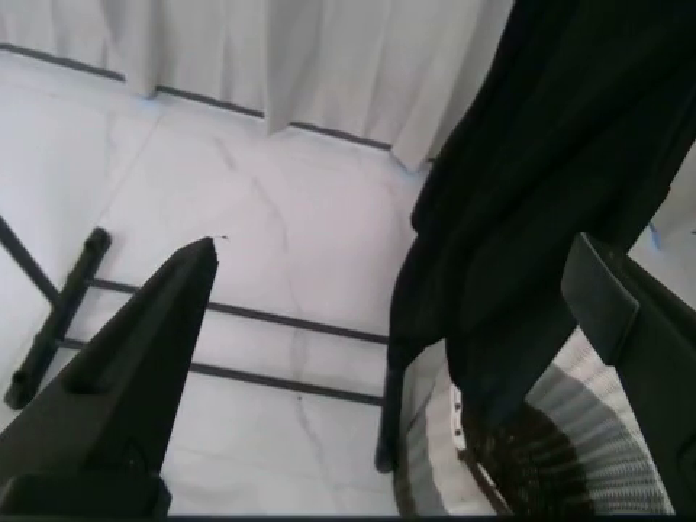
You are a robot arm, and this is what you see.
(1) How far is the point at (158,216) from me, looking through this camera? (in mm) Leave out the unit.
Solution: 1186
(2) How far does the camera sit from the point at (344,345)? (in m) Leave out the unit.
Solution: 1.093
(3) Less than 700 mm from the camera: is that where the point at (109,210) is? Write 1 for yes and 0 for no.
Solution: 0
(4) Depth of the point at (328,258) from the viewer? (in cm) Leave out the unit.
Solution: 121.1
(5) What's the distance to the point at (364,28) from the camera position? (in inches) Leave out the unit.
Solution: 45.5
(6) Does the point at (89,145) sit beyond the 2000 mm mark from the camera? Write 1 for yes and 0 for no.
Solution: 0
